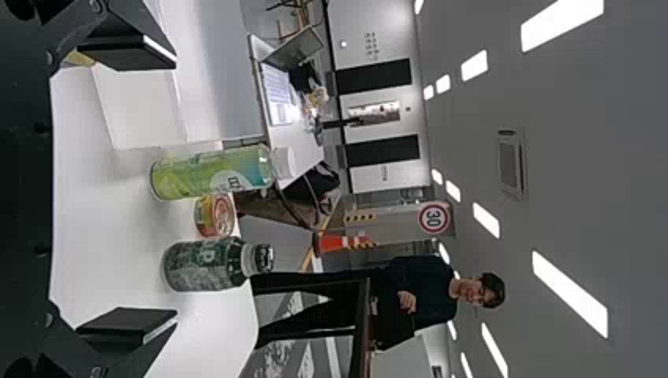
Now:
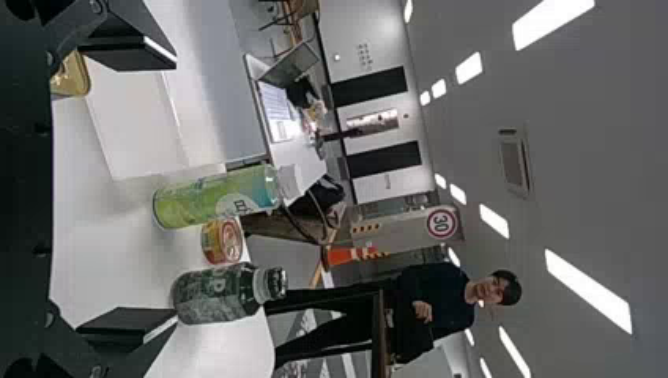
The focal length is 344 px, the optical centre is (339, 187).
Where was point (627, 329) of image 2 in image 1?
[603, 334]
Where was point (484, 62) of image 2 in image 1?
[490, 61]
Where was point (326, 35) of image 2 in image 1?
[334, 21]
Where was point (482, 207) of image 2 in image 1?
[476, 205]
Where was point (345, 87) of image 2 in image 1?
[350, 75]
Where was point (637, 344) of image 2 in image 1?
[611, 347]
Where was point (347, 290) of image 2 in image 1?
[334, 276]
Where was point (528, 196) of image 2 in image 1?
[522, 198]
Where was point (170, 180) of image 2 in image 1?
[168, 153]
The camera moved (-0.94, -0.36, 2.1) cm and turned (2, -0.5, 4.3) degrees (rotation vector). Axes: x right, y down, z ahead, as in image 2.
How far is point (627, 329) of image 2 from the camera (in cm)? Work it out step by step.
Same point in image 1: (603, 334)
Lens distortion: small
Without the rotation = (603, 334) rotated by (-2, 0.5, -4.3) degrees = (623, 329)
Disparity in x = 623 - 627 = -4 px, too small to triangulate
Estimated depth ≈ 261.2 cm
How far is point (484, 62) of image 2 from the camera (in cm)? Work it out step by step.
Same point in image 1: (490, 61)
Lens distortion: small
Without the rotation = (490, 61) rotated by (-2, 0.5, -4.3) degrees = (482, 63)
Disparity in x = 482 - 484 = -2 px, too small to triangulate
Estimated depth ≈ 445.0 cm
